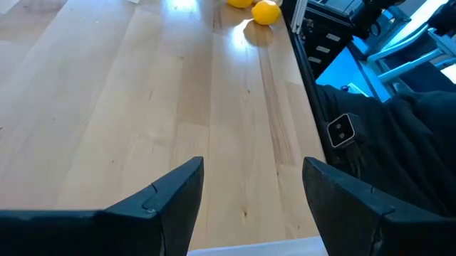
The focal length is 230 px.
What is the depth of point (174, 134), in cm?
28.9
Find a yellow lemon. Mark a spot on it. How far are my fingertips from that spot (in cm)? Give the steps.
Where the fingertips would meet: at (251, 170), depth ≈ 11.0 cm
Yellow lemon: at (268, 13), depth ≈ 49.9 cm
Forward = object depth − fingertip depth = 49.9 − 11.0 = 38.9 cm
Right of the fingertips ≈ 7.3 cm
Down from the fingertips ≈ -27.4 cm
Distance = √(forward² + right² + down²) = √(38.9² + 7.3² + (-27.4)²) = 48.1 cm
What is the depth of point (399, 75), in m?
1.465
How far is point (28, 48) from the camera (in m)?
0.285
